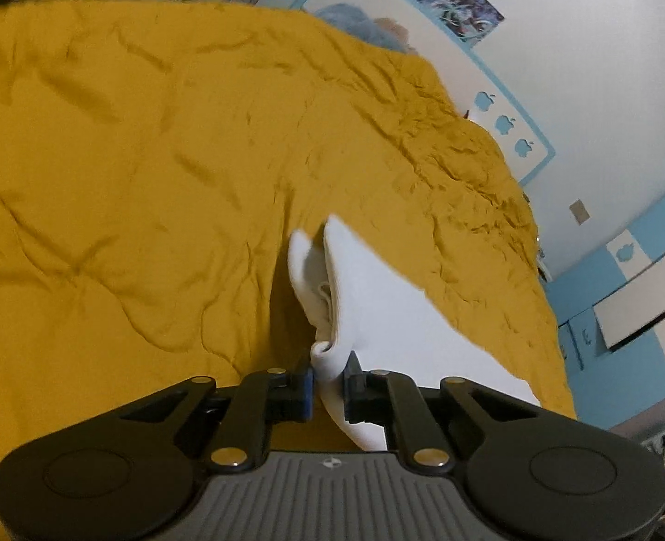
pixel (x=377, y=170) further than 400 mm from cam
yes
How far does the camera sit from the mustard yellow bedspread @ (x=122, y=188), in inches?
9.7 in
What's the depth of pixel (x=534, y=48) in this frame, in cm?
127.8 cm
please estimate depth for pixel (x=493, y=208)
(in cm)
115.9 cm
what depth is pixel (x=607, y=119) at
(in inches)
52.9 in
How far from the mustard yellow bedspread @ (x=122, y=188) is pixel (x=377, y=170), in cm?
52.1 cm
